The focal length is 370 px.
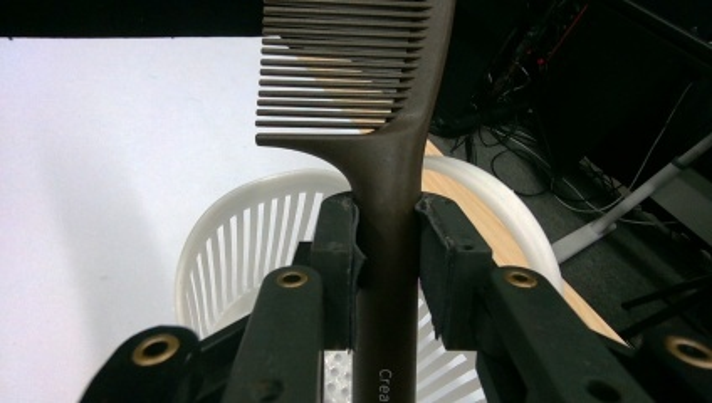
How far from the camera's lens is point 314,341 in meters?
0.054

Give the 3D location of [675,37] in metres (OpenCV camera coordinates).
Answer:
(0.597, -0.304, 0.677)

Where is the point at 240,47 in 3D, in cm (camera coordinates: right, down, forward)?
(-12.4, -16.6, 39.5)

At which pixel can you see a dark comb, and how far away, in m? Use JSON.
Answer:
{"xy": [370, 101], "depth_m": 0.082}

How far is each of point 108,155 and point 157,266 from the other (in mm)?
100

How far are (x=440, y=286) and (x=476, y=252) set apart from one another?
11mm

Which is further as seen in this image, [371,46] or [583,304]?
[583,304]

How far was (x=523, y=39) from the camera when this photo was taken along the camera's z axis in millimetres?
1534

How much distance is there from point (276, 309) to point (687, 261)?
1.956 metres

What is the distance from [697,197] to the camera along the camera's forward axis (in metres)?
1.143

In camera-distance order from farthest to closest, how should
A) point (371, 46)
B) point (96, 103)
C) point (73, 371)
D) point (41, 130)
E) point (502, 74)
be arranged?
point (502, 74) > point (96, 103) > point (41, 130) > point (73, 371) > point (371, 46)

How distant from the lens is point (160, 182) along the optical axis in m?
0.253

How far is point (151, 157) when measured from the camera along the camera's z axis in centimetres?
26.6

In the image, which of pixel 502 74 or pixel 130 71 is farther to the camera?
pixel 502 74

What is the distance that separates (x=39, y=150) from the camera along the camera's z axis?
0.242 m

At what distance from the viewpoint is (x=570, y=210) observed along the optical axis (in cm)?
147.8

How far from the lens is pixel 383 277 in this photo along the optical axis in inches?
3.41

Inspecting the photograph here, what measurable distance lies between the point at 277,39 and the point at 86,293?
0.190 metres
